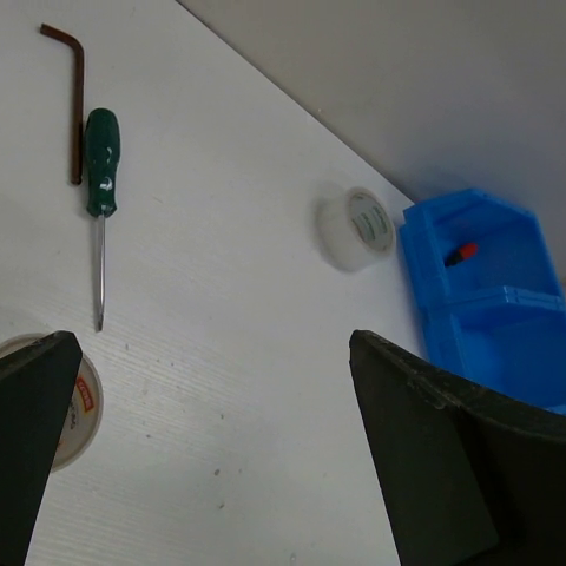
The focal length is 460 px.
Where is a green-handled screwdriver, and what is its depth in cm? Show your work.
Location: (103, 132)
Edges: (101, 109), (101, 328)
Apparent size = 328 − 109 = 219 px
Physical size ≈ 19.1 cm
Depth = focal length × physical size ÷ apparent size = 460 × 19.1 ÷ 219 = 40.1 cm
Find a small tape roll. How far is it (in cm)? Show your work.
Location: (368, 247)
Edges: (340, 197), (373, 263)
Apparent size = √((373 − 340)² + (263 − 197)²) = 74 px
Physical size ≈ 8.9 cm
Depth = focal length × physical size ÷ apparent size = 460 × 8.9 ÷ 74 = 55.3 cm
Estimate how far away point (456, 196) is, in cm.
63.2
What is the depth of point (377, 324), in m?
0.58
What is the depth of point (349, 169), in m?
0.65
